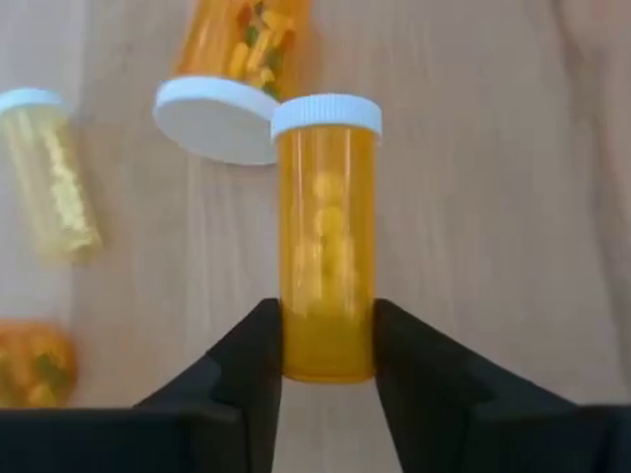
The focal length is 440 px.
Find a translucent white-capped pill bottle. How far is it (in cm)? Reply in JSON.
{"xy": [27, 113], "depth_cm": 16.1}
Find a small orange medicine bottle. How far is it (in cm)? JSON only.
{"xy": [326, 126], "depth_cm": 9.3}
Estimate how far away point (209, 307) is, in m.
0.154
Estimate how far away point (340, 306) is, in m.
0.093
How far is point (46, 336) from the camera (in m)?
0.157
